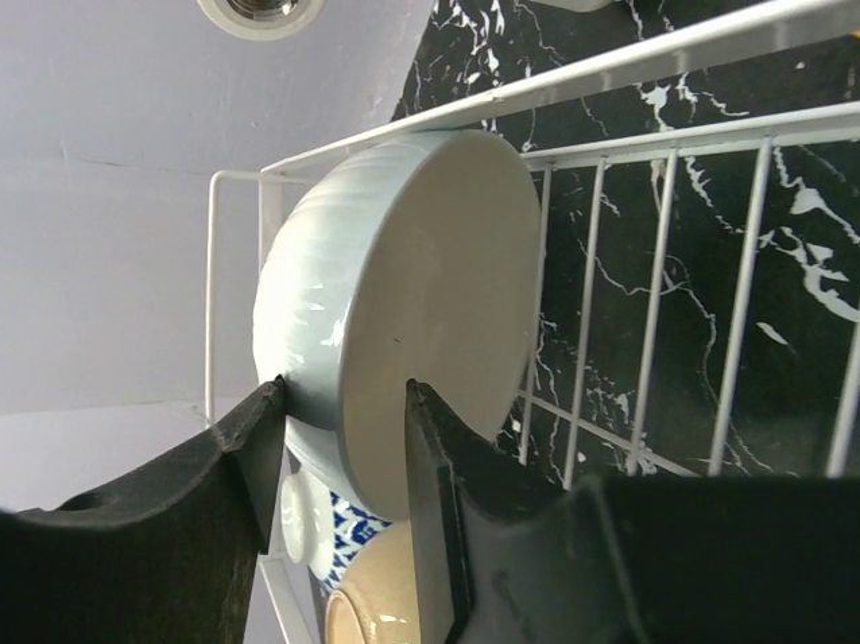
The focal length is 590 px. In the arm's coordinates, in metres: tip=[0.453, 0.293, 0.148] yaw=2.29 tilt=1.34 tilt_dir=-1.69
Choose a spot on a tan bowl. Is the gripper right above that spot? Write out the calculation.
Tan bowl: pixel (374, 609)
Where the gripper would land: (342, 398)
Gap right in the image ~ -0.054 m, ignoring height (the point only appears right of the landing spot because of the viewpoint)
Gap up in the image ~ -0.089 m
Image right, in the arm's axes = (cos(yaw), sin(yaw)) = (cos(2.29), sin(2.29)) = (-0.659, 0.752)
Image up, in the arm's axes = (-sin(yaw), cos(yaw)) = (-0.752, -0.659)
Move = gap right * image right + gap up * image up = -0.054 * (-0.659, 0.752) + (-0.089) * (-0.752, -0.659) = (0.103, 0.018) m
Goal = tip + move = (0.453, 0.293) + (0.103, 0.018) = (0.556, 0.311) m
Length of the move = sqrt(0.103**2 + 0.018**2) = 0.105 m
Lined up (within 0.02 m)? 0.105 >= 0.02, so no
